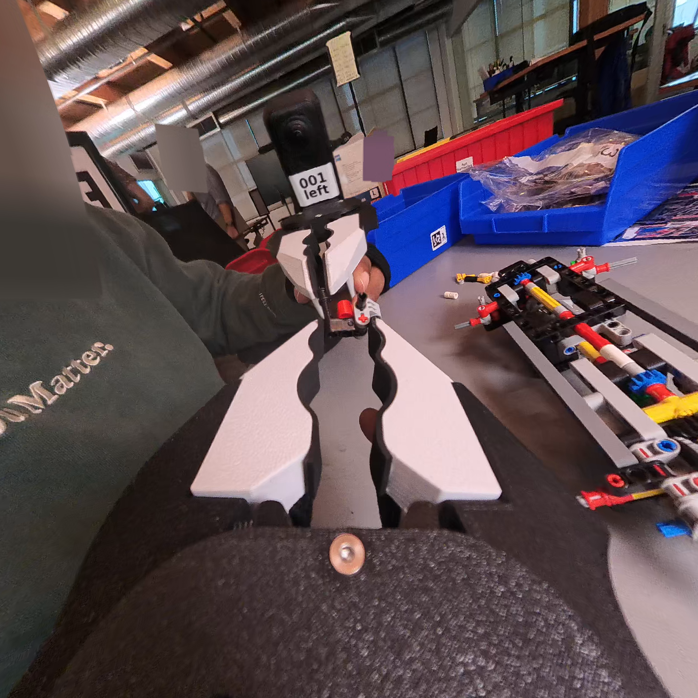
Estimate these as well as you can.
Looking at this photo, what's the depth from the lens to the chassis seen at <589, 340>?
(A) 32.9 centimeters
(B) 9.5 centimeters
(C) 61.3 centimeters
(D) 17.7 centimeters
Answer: (D) 17.7 centimeters
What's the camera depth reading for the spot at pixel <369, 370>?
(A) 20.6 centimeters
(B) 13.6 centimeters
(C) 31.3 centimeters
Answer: (C) 31.3 centimeters
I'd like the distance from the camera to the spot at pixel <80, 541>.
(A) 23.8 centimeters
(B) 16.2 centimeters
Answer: (B) 16.2 centimeters
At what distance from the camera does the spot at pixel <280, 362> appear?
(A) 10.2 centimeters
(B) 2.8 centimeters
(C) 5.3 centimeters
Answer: (A) 10.2 centimeters
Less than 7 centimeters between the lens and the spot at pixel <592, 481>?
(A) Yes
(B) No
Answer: (B) No
